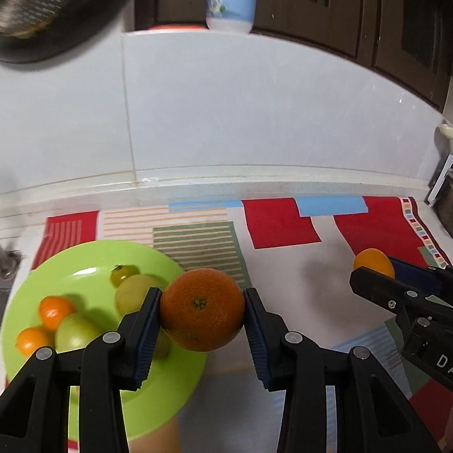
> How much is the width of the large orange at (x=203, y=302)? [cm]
Roughly 3.9 cm
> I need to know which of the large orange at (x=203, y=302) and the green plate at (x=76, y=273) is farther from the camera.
The green plate
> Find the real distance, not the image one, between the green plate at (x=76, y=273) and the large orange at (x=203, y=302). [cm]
Roughly 20.6 cm
